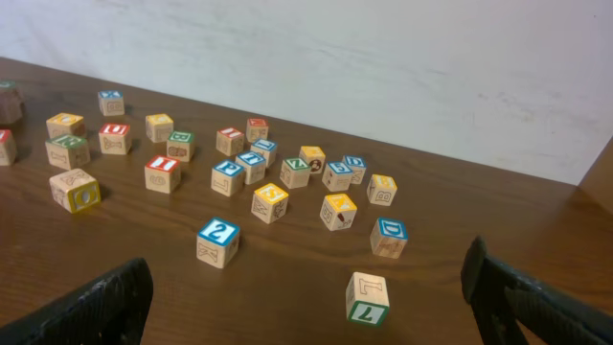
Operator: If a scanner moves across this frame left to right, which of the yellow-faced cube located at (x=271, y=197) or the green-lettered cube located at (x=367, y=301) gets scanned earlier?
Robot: the yellow-faced cube
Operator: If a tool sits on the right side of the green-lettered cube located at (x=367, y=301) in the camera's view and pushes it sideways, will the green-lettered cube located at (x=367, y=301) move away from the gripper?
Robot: no
